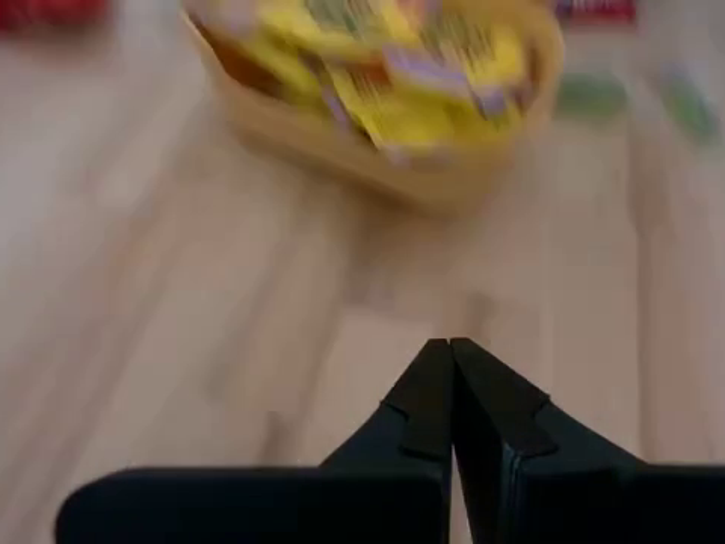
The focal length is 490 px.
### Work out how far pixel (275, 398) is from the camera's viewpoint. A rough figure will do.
Approx. 186 mm

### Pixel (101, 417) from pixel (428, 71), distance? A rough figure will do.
Approx. 177 mm

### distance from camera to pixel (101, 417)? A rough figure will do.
Approx. 177 mm

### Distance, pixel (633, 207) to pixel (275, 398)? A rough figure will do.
Approx. 205 mm

